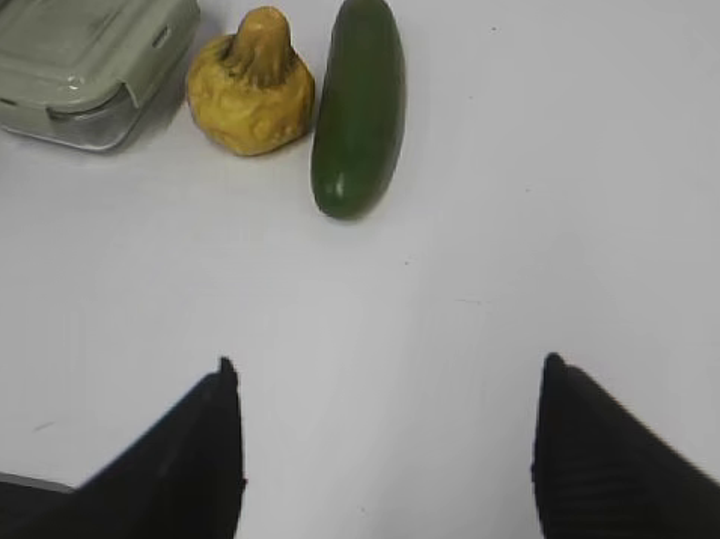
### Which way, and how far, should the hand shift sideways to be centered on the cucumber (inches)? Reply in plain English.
The left/right gap between the gripper fingers and the cucumber measures 0.5 inches to the left.

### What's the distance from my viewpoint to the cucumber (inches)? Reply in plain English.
In this image, the depth of the cucumber is roughly 15.9 inches.

